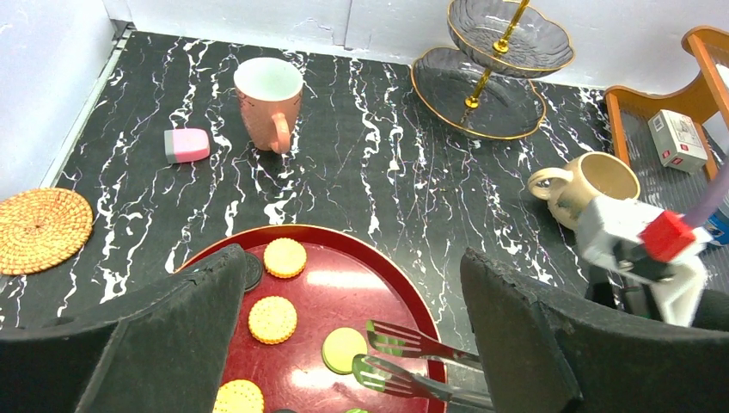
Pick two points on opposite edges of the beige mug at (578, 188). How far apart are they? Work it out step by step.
Real span ≈ 11.5 cm
Edges: (547, 204), (625, 164)
Apparent span = √((625 - 547)² + (204 - 164)²) = 88 px
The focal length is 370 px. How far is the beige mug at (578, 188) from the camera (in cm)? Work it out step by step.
Depth = focal length × real span / apparent span = 370 × 11.5 / 88 = 48.4 cm
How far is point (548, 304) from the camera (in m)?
0.085
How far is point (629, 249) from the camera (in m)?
0.190
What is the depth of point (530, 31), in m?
0.584
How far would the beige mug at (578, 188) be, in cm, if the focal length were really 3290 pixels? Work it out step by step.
Depth = focal length × real span / apparent span = 3290 × 11.5 / 88 = 429.9 cm
